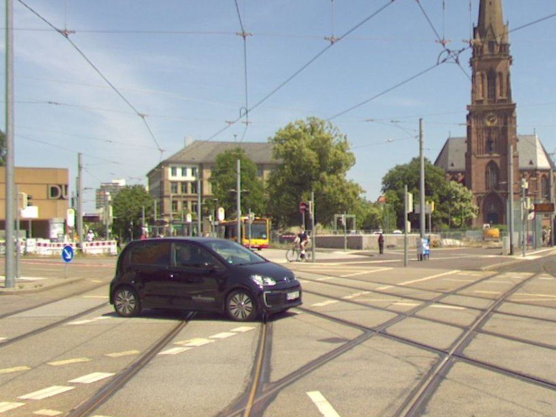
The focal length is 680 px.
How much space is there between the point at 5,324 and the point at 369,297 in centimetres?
734

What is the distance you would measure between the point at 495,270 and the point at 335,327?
16451 mm

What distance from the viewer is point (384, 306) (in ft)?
43.1

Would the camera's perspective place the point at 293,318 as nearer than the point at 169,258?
Yes

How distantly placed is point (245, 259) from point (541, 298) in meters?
6.37

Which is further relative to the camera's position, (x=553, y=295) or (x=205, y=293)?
(x=553, y=295)

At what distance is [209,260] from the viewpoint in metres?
12.3

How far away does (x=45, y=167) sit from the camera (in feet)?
217

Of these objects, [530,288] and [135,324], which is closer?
[135,324]

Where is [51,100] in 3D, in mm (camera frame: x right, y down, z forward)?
(-7274, -3411, 23506)

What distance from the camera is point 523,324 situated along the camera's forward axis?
9.84 meters

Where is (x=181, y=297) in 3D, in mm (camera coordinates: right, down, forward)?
(-1674, 1541, 12382)

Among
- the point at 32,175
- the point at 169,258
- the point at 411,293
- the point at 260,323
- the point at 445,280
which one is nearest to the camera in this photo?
the point at 260,323

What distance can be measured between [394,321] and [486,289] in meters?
6.93

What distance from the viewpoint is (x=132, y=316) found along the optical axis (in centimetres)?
1252

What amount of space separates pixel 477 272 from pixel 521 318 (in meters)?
13.8

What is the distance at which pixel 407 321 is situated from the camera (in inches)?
425

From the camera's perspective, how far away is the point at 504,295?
47.9 feet

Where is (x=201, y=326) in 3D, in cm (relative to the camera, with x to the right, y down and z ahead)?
(-116, 181, 1088)

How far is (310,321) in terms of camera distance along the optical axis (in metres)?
11.1

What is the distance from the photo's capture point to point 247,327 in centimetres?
1062

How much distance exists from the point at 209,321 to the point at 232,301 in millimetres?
558

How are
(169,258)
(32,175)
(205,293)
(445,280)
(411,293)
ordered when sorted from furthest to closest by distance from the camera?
(32,175), (445,280), (411,293), (169,258), (205,293)
